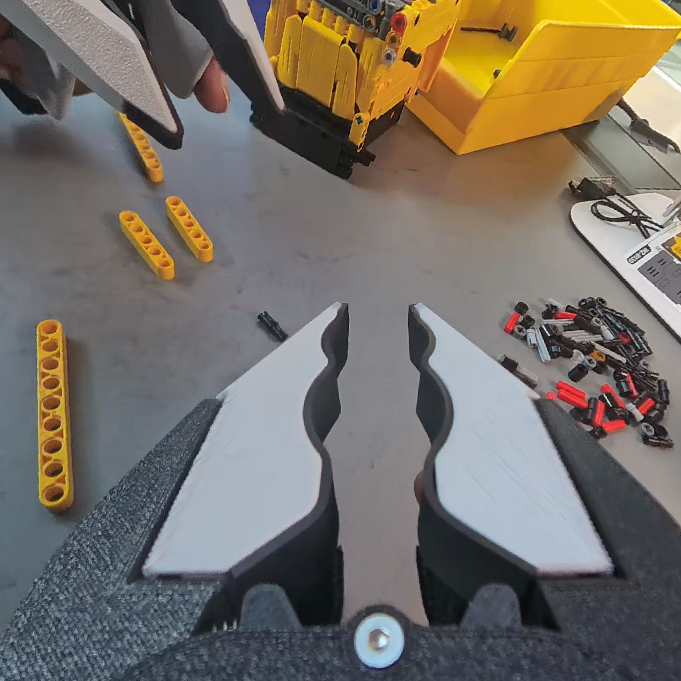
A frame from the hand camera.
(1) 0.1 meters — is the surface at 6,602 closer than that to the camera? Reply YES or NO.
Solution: NO
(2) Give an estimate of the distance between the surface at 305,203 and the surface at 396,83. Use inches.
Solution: 3.9 inches
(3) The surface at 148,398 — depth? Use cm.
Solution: 17.9 centimeters
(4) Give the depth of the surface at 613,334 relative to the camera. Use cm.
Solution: 26.1 centimeters
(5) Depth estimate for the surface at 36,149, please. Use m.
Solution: 0.244 meters
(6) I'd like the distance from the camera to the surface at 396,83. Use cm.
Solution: 28.2 centimeters
